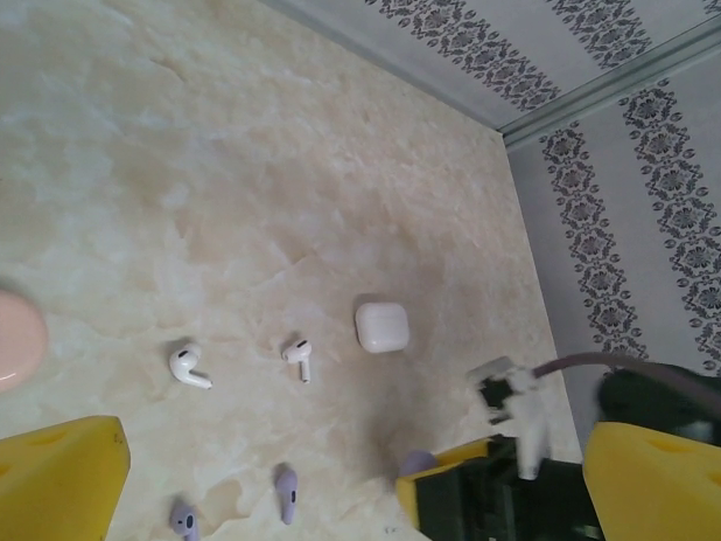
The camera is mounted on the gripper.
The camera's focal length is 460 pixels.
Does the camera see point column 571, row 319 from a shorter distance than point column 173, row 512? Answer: no
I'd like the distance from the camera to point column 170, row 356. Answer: 282 millimetres
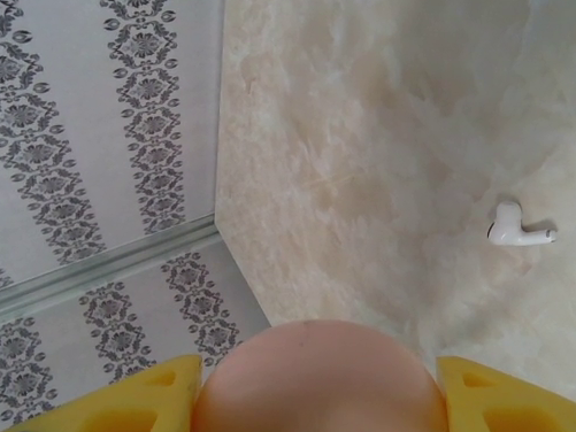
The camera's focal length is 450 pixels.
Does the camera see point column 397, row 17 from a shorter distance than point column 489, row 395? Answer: no
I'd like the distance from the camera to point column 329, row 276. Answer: 445 millimetres
